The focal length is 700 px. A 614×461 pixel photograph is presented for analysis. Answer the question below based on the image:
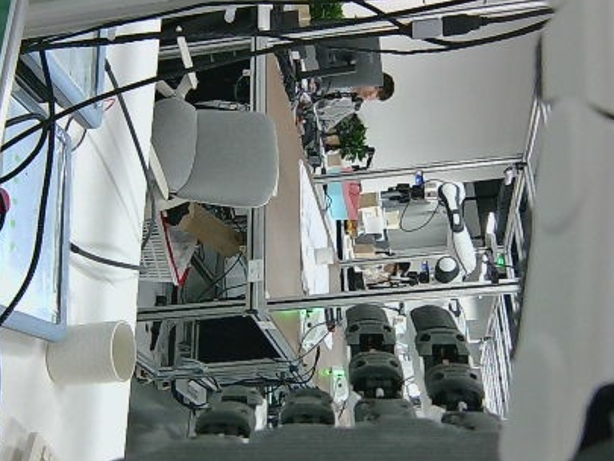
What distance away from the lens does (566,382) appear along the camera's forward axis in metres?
0.073

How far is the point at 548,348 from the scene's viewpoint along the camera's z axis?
0.076m

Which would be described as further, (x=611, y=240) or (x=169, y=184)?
(x=169, y=184)

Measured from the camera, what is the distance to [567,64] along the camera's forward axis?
0.262ft

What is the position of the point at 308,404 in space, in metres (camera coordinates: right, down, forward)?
(0.000, 0.047, 0.191)

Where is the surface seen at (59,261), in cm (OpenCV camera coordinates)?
(-33.1, 4.2, 94.4)

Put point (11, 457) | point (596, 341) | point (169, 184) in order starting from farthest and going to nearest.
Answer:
point (169, 184) → point (11, 457) → point (596, 341)

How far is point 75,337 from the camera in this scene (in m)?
0.926

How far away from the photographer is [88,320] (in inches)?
41.45

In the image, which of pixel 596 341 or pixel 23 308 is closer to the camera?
pixel 596 341

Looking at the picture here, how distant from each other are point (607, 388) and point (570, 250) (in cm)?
1.5

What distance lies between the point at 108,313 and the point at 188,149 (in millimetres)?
1009

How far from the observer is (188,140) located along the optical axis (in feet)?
6.882

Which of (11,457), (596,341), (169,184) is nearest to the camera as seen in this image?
(596,341)

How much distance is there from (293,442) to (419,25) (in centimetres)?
52.2

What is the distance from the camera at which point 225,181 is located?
6.528 ft

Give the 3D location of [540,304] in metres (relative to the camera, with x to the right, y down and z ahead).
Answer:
(0.026, 0.008, 0.078)

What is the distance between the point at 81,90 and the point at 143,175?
1.534 feet

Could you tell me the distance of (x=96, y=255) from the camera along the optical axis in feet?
3.637

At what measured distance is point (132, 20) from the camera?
1.980ft

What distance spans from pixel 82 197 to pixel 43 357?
0.897ft

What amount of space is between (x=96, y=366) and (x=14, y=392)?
112 mm

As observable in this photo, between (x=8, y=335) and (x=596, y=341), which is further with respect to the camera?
(x=8, y=335)
